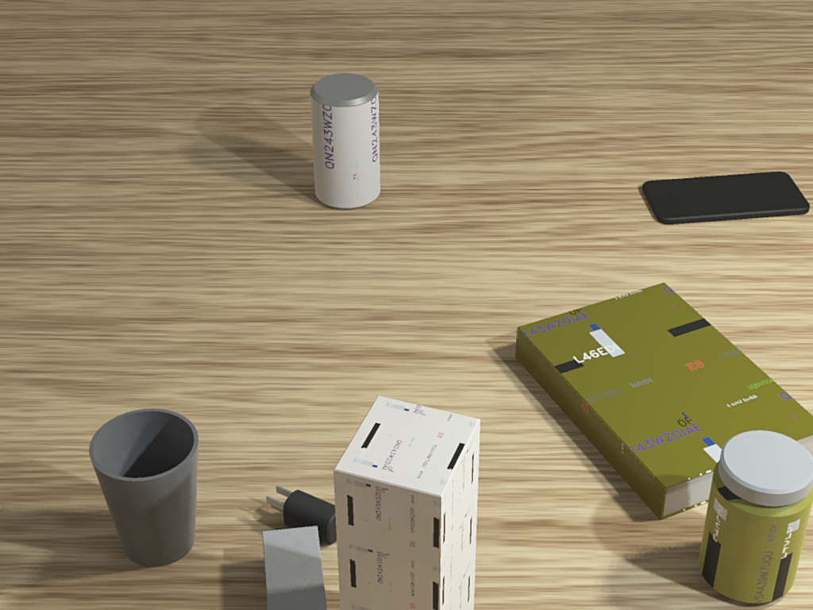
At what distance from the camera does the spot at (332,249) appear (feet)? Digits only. 4.3
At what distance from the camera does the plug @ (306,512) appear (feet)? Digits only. 3.3
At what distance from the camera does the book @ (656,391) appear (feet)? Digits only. 3.6
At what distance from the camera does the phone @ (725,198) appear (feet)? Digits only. 4.5
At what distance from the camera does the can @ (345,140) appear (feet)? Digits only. 4.4
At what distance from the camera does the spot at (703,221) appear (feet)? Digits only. 4.4
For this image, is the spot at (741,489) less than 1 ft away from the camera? Nope
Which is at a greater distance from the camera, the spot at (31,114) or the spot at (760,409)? spot at (31,114)
